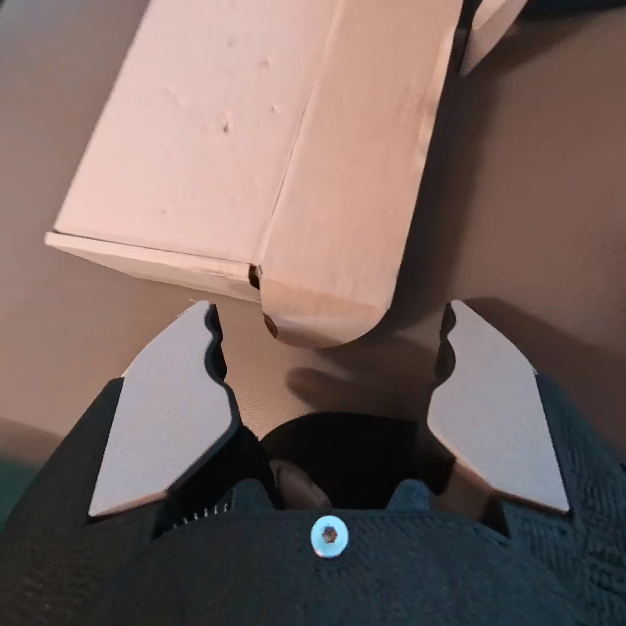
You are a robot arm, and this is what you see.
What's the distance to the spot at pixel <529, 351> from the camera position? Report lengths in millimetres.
approx. 131 mm
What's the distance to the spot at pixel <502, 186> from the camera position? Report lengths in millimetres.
approx. 152 mm
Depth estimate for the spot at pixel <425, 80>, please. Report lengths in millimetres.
approx. 125 mm
